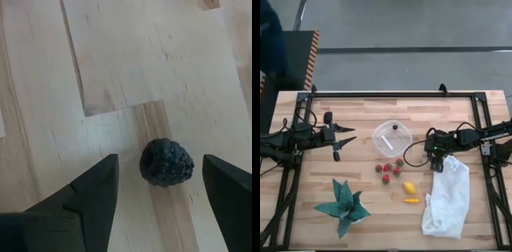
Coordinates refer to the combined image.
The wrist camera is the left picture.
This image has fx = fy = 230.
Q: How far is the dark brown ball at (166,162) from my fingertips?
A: 0.3cm
